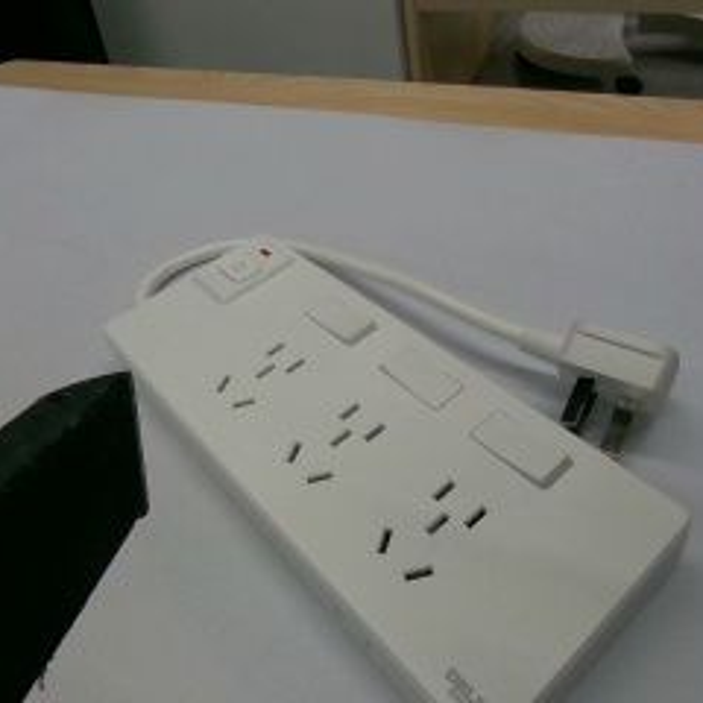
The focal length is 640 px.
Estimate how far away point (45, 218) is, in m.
0.383
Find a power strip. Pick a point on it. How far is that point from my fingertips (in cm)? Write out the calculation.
Where the fingertips would meet: at (426, 400), depth ≈ 11.2 cm
Power strip: at (478, 543), depth ≈ 17.5 cm
Forward = object depth - fingertip depth = 17.5 - 11.2 = 6.3 cm
Right of the fingertips ≈ 1.9 cm
Down from the fingertips ≈ 4.4 cm
Total distance = sqrt(forward^2 + right^2 + down^2) = sqrt(6.3^2 + 1.9^2 + 4.4^2) = 7.9 cm
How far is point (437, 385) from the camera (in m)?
0.215
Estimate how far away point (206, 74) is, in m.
0.574
